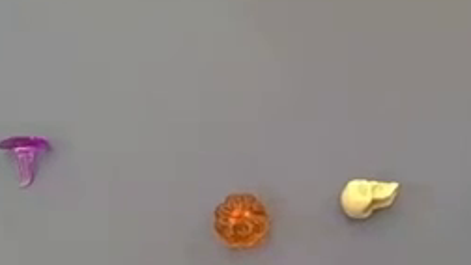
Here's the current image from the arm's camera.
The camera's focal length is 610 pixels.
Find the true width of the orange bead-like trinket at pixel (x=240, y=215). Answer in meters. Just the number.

0.023

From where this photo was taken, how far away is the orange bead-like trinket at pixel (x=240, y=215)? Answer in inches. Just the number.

10.2

